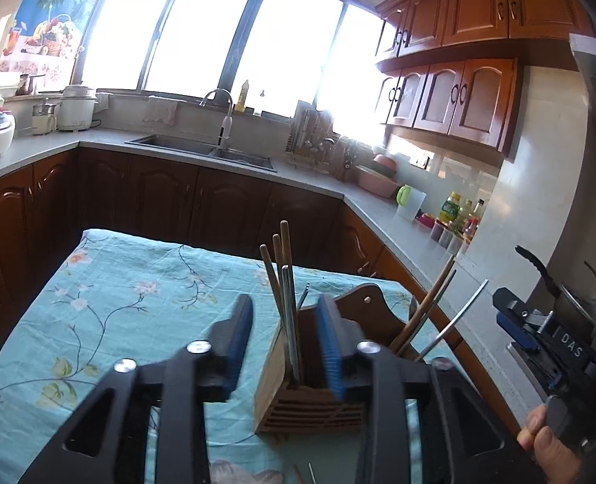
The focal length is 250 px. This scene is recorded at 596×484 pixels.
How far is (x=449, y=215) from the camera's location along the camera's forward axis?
1.10 metres

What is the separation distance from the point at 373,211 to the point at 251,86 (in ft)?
3.75

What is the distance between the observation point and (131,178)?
996mm

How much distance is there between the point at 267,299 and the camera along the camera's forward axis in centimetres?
43.8

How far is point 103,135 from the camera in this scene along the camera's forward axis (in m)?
1.02

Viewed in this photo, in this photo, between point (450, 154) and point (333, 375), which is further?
point (450, 154)

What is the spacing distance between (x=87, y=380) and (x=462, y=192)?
4.859 ft

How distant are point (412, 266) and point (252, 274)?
1.534 ft

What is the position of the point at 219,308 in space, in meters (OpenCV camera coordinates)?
(-0.123, 0.107, 0.380)

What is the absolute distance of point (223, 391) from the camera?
6.7cm

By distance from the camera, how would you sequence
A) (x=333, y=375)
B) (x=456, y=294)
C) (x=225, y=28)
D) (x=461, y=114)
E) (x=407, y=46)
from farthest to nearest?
1. (x=225, y=28)
2. (x=407, y=46)
3. (x=461, y=114)
4. (x=456, y=294)
5. (x=333, y=375)

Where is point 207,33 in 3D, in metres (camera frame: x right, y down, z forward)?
(-0.626, -1.500, 1.266)

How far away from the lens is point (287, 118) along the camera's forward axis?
1.57 metres

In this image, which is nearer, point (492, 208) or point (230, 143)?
point (492, 208)

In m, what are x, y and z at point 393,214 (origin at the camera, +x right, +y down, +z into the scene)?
(0.475, -0.133, 1.189)

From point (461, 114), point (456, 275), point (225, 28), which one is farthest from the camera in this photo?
point (225, 28)

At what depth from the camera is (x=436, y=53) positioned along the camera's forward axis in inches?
33.11

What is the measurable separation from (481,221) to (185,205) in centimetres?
128.2

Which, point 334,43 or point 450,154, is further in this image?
point 334,43

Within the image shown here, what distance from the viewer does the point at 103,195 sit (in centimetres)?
99.2

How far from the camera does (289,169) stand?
134.1cm

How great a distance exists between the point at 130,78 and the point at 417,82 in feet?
6.41

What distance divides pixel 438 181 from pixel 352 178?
58.0cm
